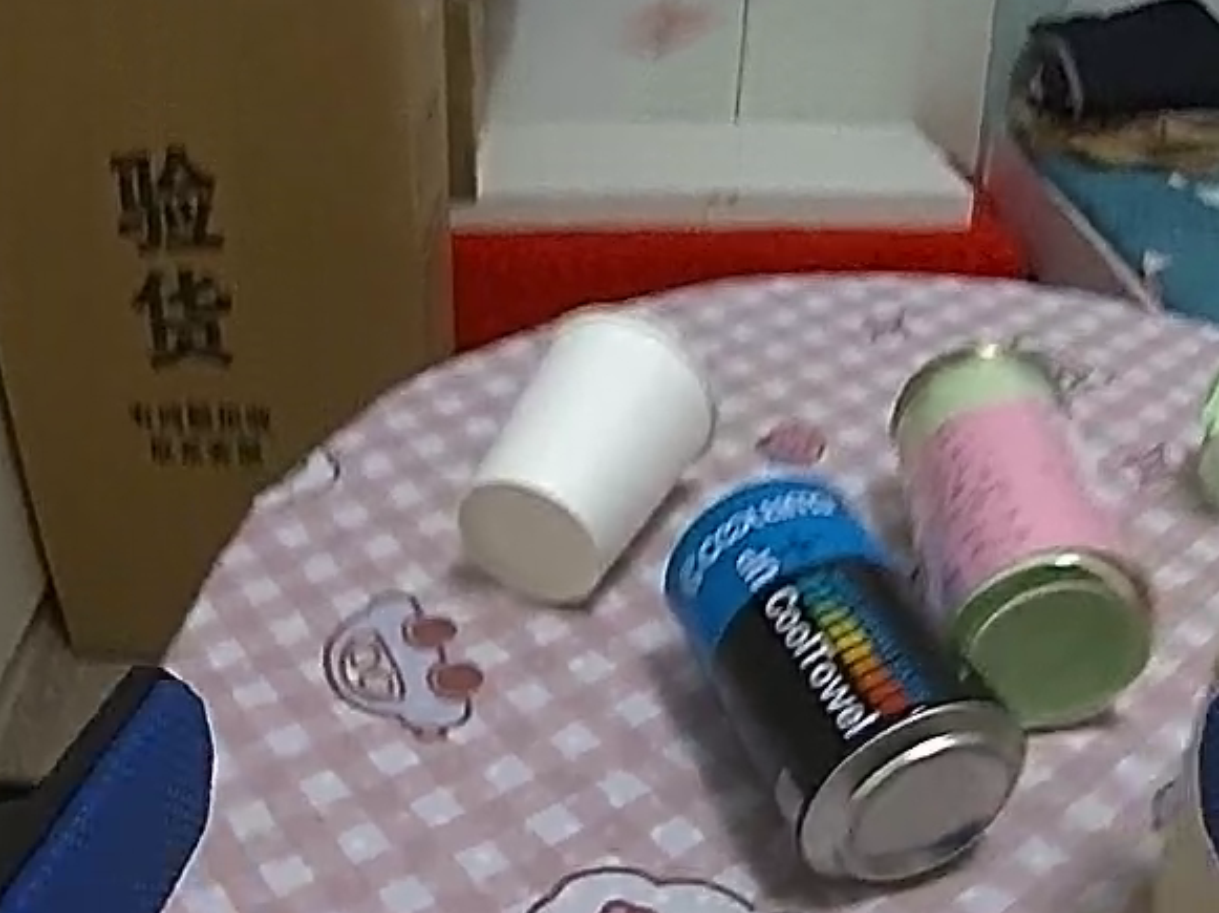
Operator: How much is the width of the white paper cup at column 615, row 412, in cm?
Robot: 5.8 centimetres
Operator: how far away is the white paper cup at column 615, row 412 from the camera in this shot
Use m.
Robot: 0.435 metres
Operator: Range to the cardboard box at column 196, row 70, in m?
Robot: 1.049 metres
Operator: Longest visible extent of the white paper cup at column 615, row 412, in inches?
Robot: 4.2 inches
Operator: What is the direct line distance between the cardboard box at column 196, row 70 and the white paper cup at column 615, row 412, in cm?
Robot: 78.1 centimetres
